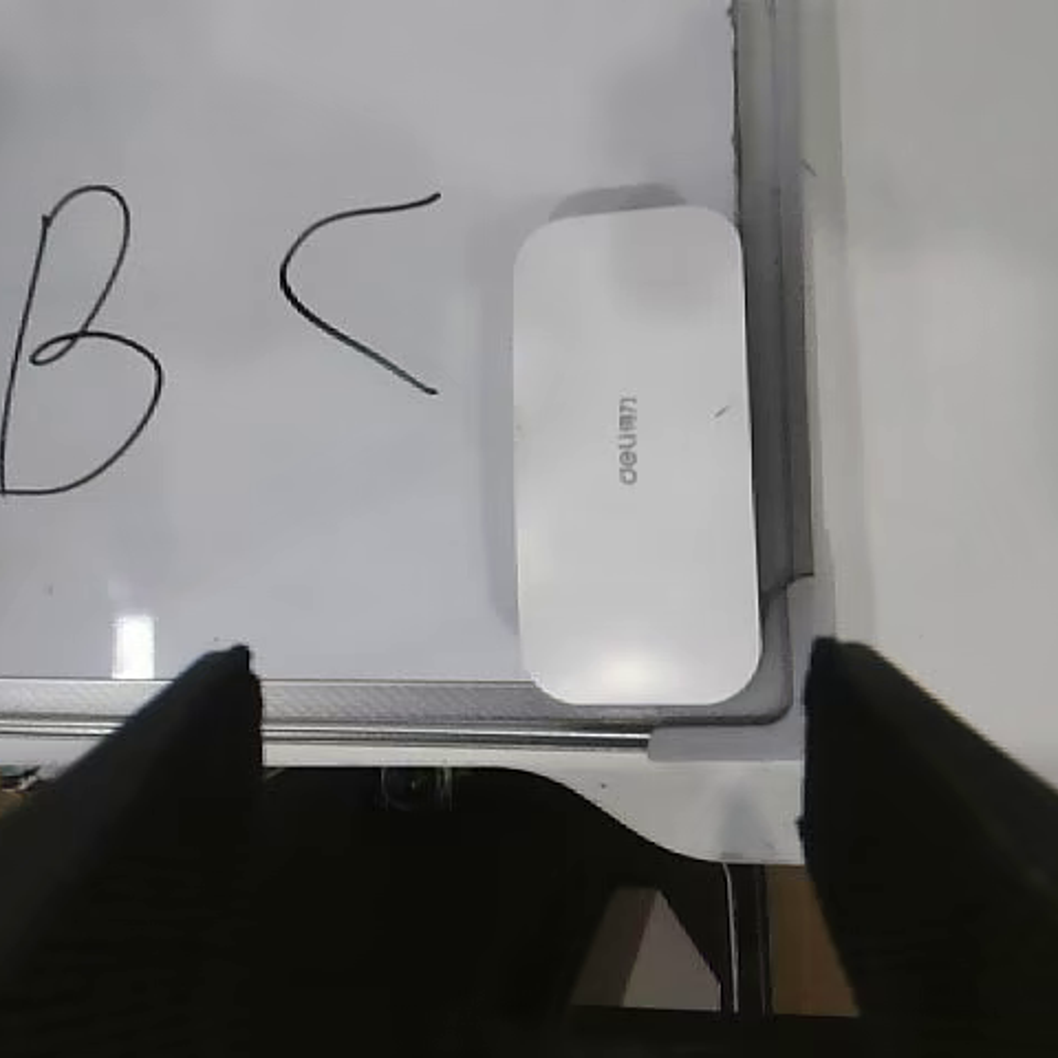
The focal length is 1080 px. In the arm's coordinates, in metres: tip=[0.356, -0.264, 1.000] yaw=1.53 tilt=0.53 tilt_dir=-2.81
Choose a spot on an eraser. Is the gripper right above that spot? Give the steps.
Eraser: pixel (635, 457)
Going straight down, the gripper lands at: (644, 629)
Offset right in the image ≈ -0.002 m
Offset up in the image ≈ 0.044 m
Image right, in the arm's axes = (cos(yaw), sin(yaw)) = (cos(1.53), sin(1.53)) = (0.041, 0.999)
Image up, in the arm's axes = (-sin(yaw), cos(yaw)) = (-0.999, 0.041)
Move = offset right * image right + offset up * image up = -0.002 * (0.041, 0.999) + 0.044 * (-0.999, 0.041) = (-0.044, 0.000) m
Target = tip + move = (0.356, -0.264) + (-0.044, 0.000) = (0.312, -0.264) m
Distance to move = sqrt((-0.044)^2 + 0.000^2) = 0.044 m
Lined up (within 0.02 m)? 0.044 >= 0.02, so no
